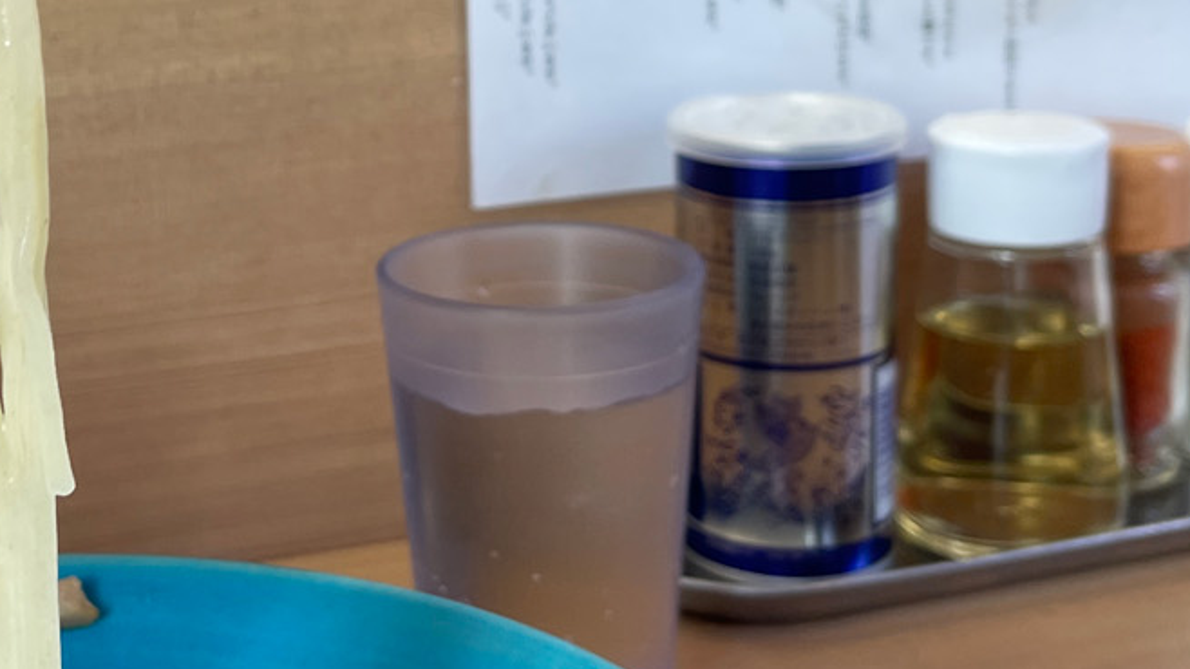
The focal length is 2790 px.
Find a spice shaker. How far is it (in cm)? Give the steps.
Pixel: (793, 326)
Edge pixels: (787, 100), (793, 574)
Size in pixels = sqrt((793 - 787)**2 + (574 - 100)**2) = 474 px
Real size ~ 11.2 cm
Depth = focal length * real size / size in pixels = 2790 * 11.2 / 474 = 65.9 cm
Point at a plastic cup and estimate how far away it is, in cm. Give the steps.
Pixel: (547, 427)
Edge pixels: (512, 225), (604, 659)
Size in pixels = sqrt((604 - 512)**2 + (659 - 225)**2) = 444 px
Real size ~ 9.6 cm
Depth = focal length * real size / size in pixels = 2790 * 9.6 / 444 = 60.3 cm
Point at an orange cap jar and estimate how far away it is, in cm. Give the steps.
Pixel: (1154, 293)
Edge pixels: (1152, 125), (1158, 485)
Size in pixels = sqrt((1158 - 1152)**2 + (485 - 125)**2) = 360 px
Real size ~ 9.2 cm
Depth = focal length * real size / size in pixels = 2790 * 9.2 / 360 = 71.3 cm
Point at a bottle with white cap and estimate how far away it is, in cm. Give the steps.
Pixel: (1013, 342)
Edge pixels: (995, 550), (1024, 111)
Size in pixels = sqrt((1024 - 995)**2 + (550 - 111)**2) = 440 px
Real size ~ 10.9 cm
Depth = focal length * real size / size in pixels = 2790 * 10.9 / 440 = 69.1 cm
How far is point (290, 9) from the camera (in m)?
0.67
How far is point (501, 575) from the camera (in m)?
0.61
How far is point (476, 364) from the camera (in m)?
0.60
